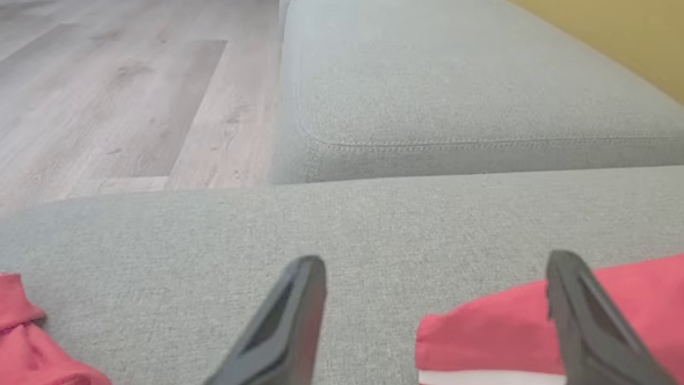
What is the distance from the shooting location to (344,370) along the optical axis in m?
0.277

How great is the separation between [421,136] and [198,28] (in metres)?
2.200

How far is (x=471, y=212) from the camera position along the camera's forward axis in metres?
0.415

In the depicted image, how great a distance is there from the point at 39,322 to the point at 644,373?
13.27 inches

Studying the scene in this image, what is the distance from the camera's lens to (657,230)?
0.371m

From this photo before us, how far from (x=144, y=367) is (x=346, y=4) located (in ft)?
3.311

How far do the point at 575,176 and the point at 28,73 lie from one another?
2019mm

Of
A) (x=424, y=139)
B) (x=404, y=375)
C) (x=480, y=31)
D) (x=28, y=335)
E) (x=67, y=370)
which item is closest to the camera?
(x=67, y=370)

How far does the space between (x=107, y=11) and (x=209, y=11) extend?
1.545ft

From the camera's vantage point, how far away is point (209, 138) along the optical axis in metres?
1.544

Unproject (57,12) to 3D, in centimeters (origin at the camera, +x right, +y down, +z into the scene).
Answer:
(-131.5, -84.2, 291.0)

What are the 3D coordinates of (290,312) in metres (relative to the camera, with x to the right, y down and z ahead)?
(-0.008, 0.018, 0.088)

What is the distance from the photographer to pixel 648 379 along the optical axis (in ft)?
0.220

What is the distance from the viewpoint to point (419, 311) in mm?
311

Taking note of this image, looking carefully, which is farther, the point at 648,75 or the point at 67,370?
the point at 648,75

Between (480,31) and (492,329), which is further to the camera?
(480,31)

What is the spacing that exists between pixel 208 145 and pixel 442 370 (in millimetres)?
1320

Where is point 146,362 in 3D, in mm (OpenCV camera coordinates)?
(-96, 85, 295)

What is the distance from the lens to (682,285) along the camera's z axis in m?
0.242

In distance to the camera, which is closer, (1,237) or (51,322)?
(51,322)

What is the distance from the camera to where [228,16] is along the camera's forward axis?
2820 mm

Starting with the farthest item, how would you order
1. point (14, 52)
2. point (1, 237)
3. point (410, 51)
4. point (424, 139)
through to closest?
point (14, 52) > point (410, 51) > point (424, 139) > point (1, 237)

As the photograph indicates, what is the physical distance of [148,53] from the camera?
7.351 ft
